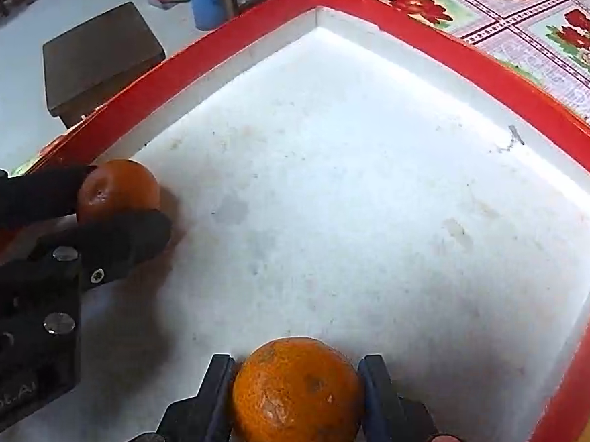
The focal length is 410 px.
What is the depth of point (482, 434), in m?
0.116
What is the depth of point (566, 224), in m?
0.148
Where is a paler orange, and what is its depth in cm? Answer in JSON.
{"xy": [297, 402], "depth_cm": 9.4}
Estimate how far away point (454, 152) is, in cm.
16.6
